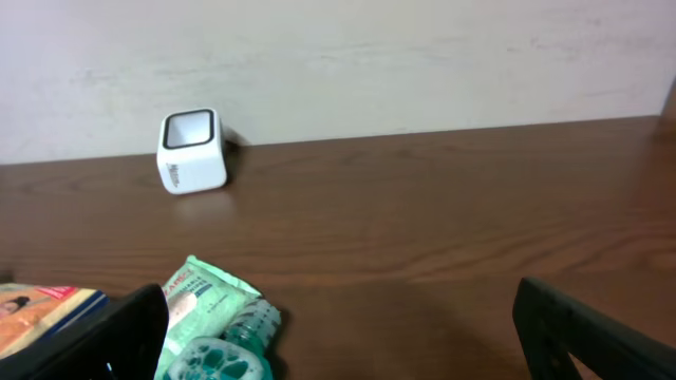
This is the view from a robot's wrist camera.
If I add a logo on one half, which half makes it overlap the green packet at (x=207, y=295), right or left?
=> Left.
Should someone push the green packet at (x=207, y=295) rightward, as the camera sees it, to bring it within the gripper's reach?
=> Yes.
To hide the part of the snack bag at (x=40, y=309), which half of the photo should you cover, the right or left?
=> Left.
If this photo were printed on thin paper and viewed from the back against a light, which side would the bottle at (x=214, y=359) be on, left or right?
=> Right.
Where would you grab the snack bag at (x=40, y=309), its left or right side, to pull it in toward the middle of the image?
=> Right.
